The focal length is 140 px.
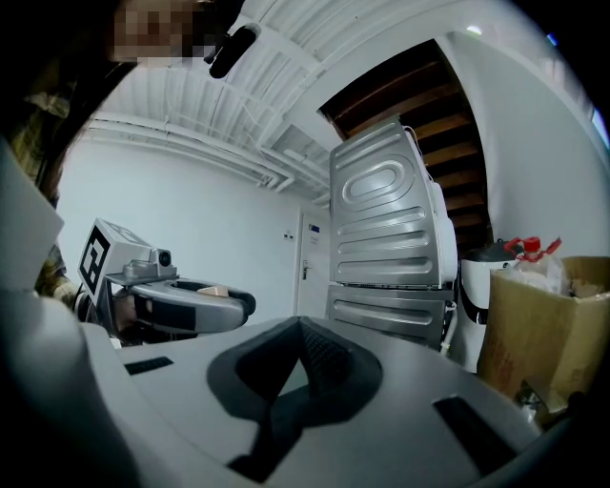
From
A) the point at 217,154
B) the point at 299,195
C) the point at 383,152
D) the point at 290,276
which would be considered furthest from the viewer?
the point at 299,195

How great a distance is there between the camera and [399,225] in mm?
481

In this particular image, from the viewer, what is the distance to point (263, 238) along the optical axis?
2017 mm

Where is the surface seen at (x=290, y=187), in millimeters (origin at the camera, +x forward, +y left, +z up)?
(2386, 237, 1025)

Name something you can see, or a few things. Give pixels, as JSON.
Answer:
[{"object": "cardboard box", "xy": [539, 324]}]

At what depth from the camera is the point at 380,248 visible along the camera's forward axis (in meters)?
0.527

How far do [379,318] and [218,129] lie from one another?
2.395 metres

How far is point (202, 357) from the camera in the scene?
0.151 ft

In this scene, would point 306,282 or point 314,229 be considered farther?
point 314,229

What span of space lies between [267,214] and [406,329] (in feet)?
6.793

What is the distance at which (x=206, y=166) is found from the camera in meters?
1.612

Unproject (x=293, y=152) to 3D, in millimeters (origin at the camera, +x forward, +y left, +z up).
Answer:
(1535, 128, 1110)

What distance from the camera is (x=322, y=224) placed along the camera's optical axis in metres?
2.758

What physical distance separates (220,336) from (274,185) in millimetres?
2280

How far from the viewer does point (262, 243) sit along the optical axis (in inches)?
78.84

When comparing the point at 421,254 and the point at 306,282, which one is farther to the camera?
the point at 306,282

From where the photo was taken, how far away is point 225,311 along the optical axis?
99 mm

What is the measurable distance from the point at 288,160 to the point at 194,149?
4.101 feet
